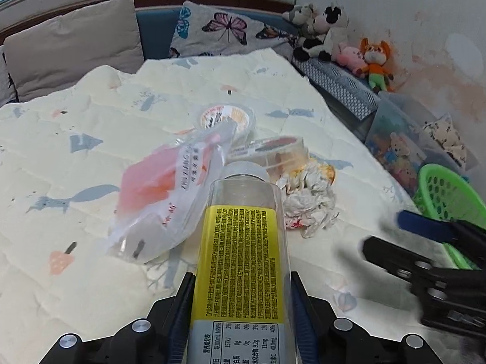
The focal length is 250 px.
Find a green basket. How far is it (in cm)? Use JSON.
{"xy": [444, 196], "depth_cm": 39.6}
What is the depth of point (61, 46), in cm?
61.6
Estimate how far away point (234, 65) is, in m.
0.425
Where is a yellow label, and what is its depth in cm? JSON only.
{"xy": [238, 284], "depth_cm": 10.1}
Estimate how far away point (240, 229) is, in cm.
11.9
